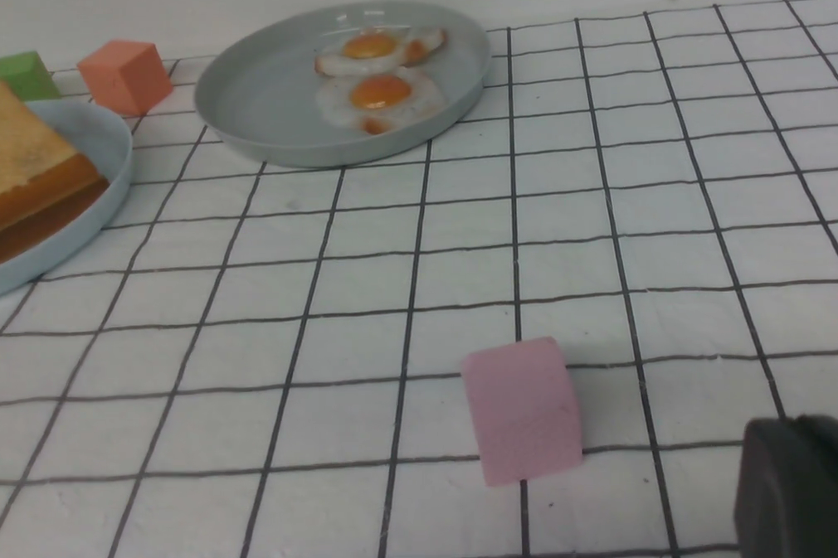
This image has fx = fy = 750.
[request] Hey, how wide's the pink cube at [516, 380] in mm? Digits only.
[reply] 36
